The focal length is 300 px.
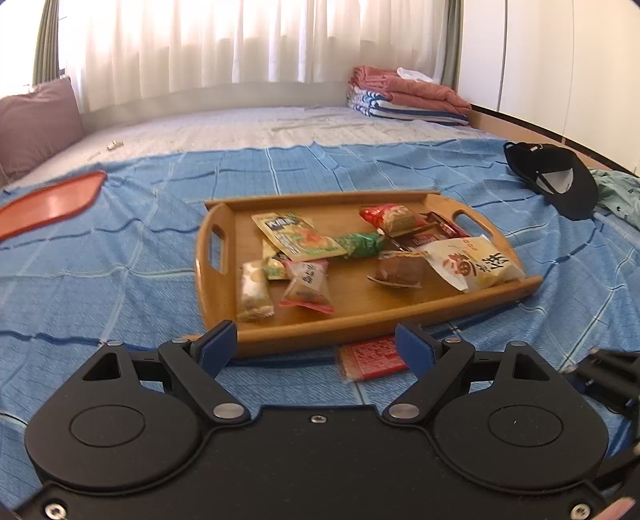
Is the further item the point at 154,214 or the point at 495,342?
the point at 154,214

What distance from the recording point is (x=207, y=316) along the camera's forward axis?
22.0 cm

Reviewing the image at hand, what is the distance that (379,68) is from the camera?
148.8 cm

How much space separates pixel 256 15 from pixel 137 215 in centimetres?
136.6

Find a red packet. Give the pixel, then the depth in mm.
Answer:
(372, 356), 223 mm

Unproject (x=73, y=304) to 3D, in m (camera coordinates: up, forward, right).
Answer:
(-0.056, 0.237, -0.264)

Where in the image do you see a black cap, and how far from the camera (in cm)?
(556,180), 61.4 cm

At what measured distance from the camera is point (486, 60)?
1110 mm

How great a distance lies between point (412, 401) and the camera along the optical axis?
62 mm

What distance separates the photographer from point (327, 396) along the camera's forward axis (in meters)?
0.196

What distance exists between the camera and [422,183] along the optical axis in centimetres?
56.6

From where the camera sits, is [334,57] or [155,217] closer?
[155,217]

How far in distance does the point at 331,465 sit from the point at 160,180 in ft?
1.957

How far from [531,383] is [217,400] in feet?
0.264

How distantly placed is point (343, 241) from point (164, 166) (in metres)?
0.480

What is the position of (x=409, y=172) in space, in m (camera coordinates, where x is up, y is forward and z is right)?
(0.171, 0.610, 0.194)

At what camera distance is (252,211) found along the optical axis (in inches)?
16.16

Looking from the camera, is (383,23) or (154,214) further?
(383,23)

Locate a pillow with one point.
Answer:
[32,119]

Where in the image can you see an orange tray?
(48, 203)

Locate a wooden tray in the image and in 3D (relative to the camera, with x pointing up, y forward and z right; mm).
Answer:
(219, 256), at (-5, 324, -112)

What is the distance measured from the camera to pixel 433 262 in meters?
0.293
